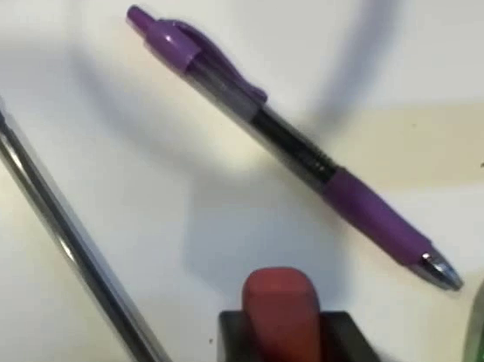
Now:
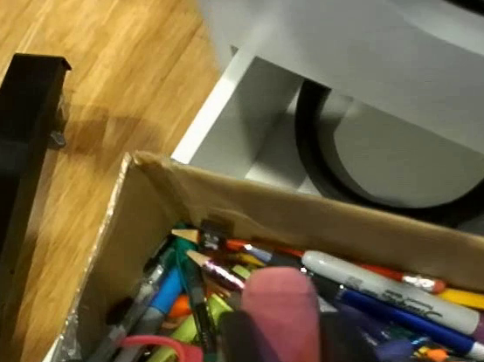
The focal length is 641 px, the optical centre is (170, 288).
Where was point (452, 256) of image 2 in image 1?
out of view
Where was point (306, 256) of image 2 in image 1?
out of view
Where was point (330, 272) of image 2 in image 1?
out of view
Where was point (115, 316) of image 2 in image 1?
out of view
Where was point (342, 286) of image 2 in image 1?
out of view
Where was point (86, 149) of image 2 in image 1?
out of view
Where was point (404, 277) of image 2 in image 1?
out of view
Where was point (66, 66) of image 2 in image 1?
out of view
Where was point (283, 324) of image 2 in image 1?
moved
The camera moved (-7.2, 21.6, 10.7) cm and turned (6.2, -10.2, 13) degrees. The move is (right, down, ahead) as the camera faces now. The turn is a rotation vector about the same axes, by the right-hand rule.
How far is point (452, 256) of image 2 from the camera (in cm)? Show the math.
Same point in image 1: out of view, so can't triangulate
Depth ~ 27.3 cm
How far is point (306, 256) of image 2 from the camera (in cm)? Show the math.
Same point in image 1: out of view, so can't triangulate
Depth ~ 31.0 cm
